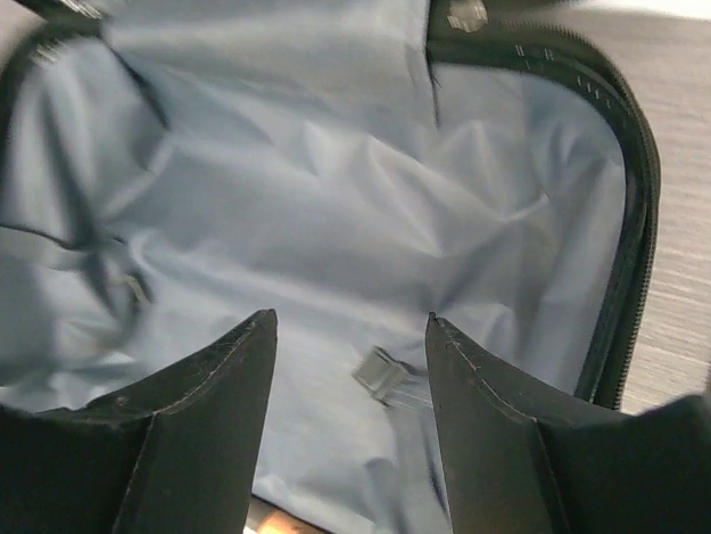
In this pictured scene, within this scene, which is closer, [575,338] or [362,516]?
[575,338]

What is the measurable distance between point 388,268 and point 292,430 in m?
0.13

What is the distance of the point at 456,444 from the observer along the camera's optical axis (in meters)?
0.10

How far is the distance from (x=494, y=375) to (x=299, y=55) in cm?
20.5

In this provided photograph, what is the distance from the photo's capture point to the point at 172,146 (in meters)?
0.36

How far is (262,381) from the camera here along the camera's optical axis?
0.427ft

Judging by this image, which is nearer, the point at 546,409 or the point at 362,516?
the point at 546,409

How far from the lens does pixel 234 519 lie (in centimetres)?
10.3

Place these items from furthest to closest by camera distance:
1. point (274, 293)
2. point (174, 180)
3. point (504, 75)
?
point (174, 180) > point (274, 293) > point (504, 75)

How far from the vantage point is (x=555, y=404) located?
7.5 cm

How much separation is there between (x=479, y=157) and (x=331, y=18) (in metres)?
0.12

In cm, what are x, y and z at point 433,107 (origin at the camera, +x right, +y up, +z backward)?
(4.3, 8.7, -24.3)

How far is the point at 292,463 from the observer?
303 mm

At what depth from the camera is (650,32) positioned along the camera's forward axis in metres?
0.27

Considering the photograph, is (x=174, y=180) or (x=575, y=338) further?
(x=174, y=180)

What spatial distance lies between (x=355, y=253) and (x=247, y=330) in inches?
7.50

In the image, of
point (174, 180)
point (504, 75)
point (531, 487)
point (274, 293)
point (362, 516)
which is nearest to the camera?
point (531, 487)

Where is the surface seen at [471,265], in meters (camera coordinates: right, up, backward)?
(0.074, 0.001, -0.285)

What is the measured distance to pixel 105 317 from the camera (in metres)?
0.35

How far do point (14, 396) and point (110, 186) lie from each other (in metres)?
0.17

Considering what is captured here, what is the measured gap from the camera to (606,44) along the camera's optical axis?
277 mm

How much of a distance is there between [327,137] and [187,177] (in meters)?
0.14

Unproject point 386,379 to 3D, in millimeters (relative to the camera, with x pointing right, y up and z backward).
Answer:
(20, -73, -288)
